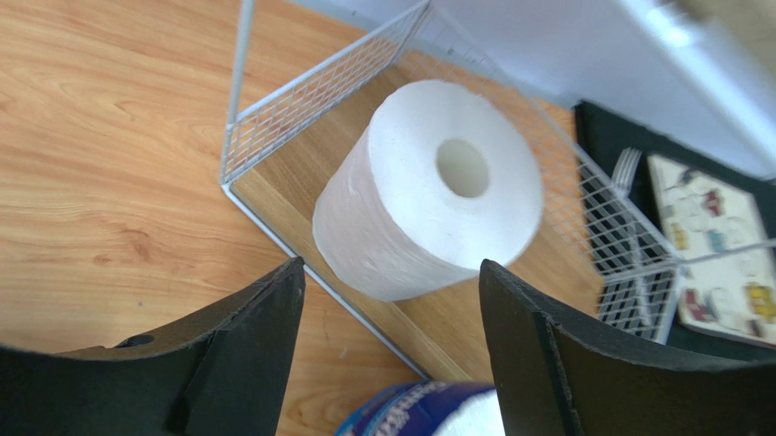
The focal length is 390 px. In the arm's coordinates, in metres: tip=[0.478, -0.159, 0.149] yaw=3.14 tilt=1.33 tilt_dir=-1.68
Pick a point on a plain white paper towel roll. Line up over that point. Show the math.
Plain white paper towel roll: at (428, 191)
Spot straight below the gripper: (308, 327)
Offset right in the image ≈ 0.027 m
Offset up in the image ≈ 0.050 m
Image right, in the arm's axes = (cos(yaw), sin(yaw)) = (cos(3.14), sin(3.14)) = (-1.000, 0.002)
Image up, in the arm's axes = (-sin(yaw), cos(yaw)) = (-0.002, -1.000)
Move = offset right × image right + offset up × image up = 0.027 × (-1.000, 0.002) + 0.050 × (-0.002, -1.000) = (-0.027, -0.050) m
Target = tip + move = (0.478, -0.159) + (-0.027, -0.050) = (0.451, -0.209) m
Length of the move = √((-0.027)² + (-0.050)²) = 0.057 m
Lined up already (within 0.02 m)? 0.057 ≥ 0.02, so no
